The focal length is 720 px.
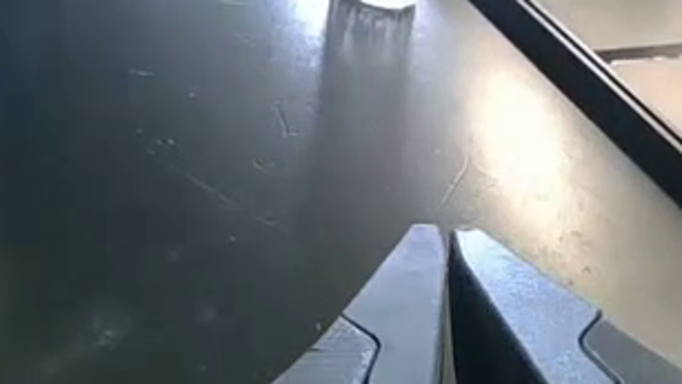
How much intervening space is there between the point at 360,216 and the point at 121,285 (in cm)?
11.4

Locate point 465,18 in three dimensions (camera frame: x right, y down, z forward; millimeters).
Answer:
(91, -126, 512)

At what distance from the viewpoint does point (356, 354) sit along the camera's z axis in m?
0.068

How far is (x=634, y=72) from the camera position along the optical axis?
2.267 metres

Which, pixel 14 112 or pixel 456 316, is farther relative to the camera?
pixel 14 112

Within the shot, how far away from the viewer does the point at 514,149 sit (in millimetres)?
416

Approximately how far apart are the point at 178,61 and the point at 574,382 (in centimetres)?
36.0

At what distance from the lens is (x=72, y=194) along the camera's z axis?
313 millimetres

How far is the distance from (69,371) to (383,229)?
0.148 m

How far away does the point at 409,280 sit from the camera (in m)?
0.084

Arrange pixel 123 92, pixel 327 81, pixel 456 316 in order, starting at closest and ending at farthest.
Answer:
pixel 456 316, pixel 123 92, pixel 327 81

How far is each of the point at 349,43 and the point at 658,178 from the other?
20.9cm

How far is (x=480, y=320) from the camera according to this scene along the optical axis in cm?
8.4

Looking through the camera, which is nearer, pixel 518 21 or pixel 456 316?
pixel 456 316

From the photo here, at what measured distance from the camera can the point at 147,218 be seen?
315mm

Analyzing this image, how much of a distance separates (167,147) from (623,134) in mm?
280

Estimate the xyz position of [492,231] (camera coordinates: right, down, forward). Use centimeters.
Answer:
(7.7, 2.0, 36.2)

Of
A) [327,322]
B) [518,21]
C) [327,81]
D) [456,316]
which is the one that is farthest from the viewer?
[518,21]

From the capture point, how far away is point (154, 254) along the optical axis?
30.3 centimetres

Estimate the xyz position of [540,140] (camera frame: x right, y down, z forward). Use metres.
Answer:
(0.122, -0.031, 0.430)

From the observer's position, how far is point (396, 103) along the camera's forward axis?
0.419m

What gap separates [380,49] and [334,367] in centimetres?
40.3
